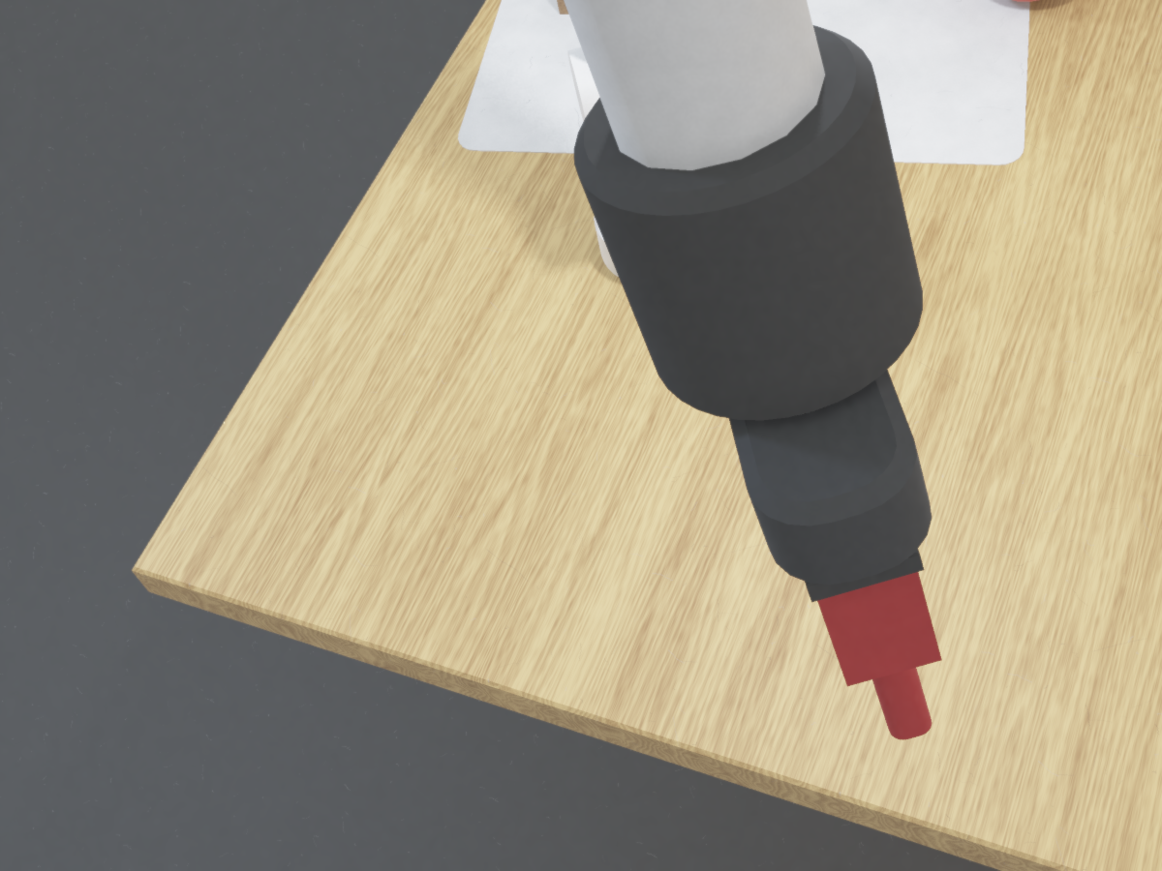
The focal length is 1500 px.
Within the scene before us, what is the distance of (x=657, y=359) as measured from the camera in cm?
30.6

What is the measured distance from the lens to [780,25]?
25.4 cm

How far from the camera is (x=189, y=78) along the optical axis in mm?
2260

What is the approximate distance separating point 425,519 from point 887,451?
0.57 meters

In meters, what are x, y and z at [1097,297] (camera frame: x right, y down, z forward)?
(0.293, -0.078, 0.850)

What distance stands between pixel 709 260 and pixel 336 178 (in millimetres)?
1883

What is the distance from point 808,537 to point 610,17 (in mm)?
104

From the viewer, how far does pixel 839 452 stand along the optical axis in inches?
11.42

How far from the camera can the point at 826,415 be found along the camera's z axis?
0.977ft

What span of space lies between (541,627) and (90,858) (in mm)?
984

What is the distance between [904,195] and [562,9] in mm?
296

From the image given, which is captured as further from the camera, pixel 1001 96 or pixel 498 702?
pixel 1001 96

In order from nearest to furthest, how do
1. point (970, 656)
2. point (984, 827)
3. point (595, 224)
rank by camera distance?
point (984, 827) → point (970, 656) → point (595, 224)

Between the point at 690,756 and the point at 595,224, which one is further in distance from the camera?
the point at 595,224

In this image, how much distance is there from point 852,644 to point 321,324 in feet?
2.13

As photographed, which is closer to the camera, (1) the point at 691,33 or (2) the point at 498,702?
(1) the point at 691,33

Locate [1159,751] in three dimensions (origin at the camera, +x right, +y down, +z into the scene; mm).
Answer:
(270, 147, 699)

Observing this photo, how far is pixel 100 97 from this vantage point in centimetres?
226.7

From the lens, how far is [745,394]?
0.965 ft

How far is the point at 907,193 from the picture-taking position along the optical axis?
0.92 m

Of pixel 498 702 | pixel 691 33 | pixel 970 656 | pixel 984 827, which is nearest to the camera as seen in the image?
pixel 691 33

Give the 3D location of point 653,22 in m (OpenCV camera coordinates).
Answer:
(0.012, -0.068, 0.246)

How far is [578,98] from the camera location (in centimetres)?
82.4
